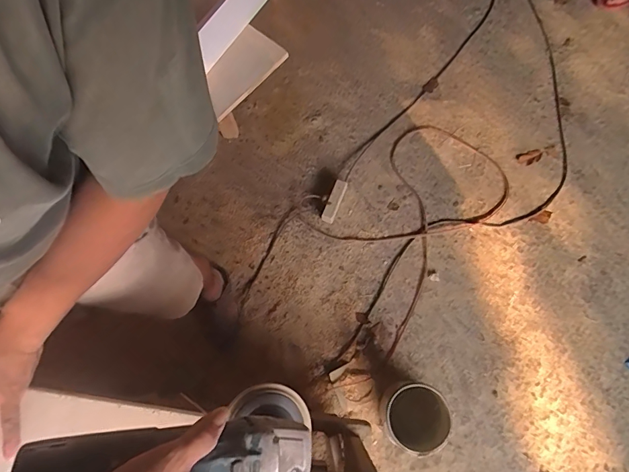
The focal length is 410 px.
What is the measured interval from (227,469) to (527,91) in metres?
1.842

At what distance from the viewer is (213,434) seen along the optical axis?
1.116 ft

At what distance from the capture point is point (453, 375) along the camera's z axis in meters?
1.356

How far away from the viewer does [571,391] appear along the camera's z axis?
1.333 m

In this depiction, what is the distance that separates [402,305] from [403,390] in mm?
312

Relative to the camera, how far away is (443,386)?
1347mm

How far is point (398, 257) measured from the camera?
148.8 cm

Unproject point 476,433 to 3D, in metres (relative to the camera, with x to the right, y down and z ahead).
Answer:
(0.511, 0.623, 1.291)

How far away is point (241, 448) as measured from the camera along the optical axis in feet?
1.138

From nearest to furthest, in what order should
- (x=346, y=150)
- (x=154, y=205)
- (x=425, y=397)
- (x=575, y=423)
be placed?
(x=154, y=205), (x=425, y=397), (x=575, y=423), (x=346, y=150)

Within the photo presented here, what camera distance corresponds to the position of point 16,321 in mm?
474

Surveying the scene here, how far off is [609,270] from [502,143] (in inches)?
23.67

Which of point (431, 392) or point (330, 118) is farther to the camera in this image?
point (330, 118)

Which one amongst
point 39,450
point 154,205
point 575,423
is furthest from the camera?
point 575,423

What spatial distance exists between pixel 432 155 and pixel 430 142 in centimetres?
6.2

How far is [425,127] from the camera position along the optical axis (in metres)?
1.683

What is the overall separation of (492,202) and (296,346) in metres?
0.898

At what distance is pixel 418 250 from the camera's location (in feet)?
4.870

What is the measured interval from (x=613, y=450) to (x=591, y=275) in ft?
1.815

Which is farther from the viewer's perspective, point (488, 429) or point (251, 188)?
point (251, 188)

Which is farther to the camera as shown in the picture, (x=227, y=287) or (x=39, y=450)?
(x=227, y=287)

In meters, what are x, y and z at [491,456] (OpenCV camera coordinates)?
(0.552, 0.686, 1.274)

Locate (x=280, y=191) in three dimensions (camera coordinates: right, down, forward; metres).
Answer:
(-0.132, -0.175, 1.590)
